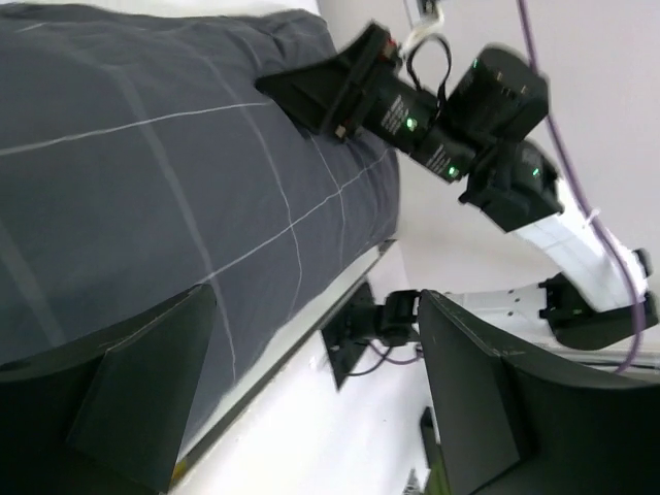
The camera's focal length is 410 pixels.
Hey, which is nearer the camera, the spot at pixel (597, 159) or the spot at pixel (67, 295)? The spot at pixel (67, 295)
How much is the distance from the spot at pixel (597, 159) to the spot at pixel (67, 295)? 83.0 cm
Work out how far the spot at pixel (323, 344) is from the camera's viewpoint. 68.1 cm
